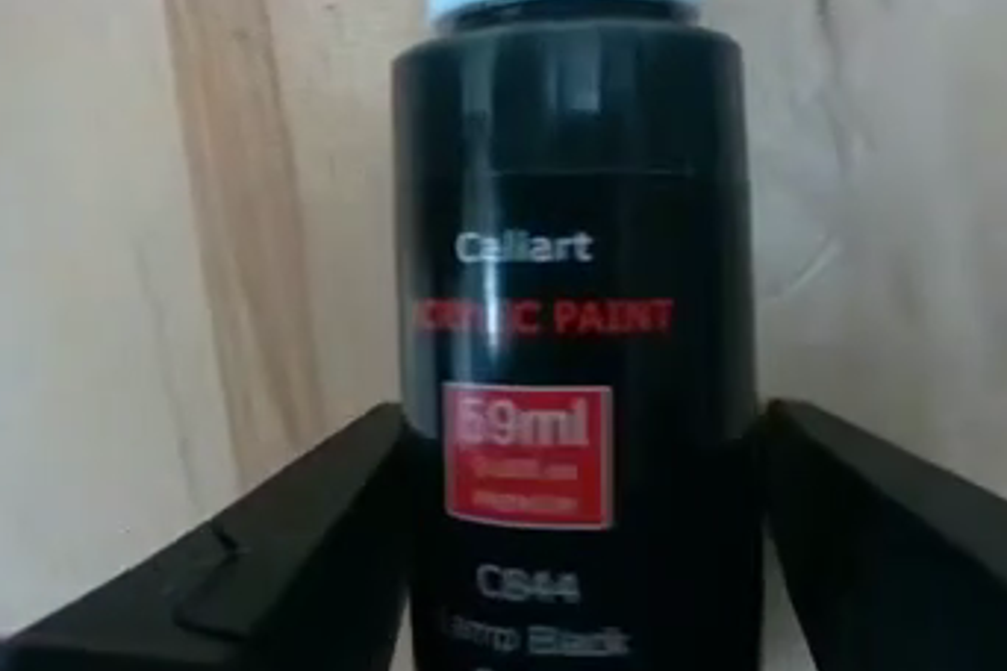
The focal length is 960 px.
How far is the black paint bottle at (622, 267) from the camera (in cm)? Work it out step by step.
Physical size ~ 3.1 cm
Edges: (401, 276), (749, 262)
Apparent size = sqrt((749 - 401)**2 + (276 - 262)**2) = 348 px
Depth = focal length * physical size / apparent size = 960 * 3.1 / 348 = 8.6 cm
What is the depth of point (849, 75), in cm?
10.2
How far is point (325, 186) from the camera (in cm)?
10.3
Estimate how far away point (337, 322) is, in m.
0.104
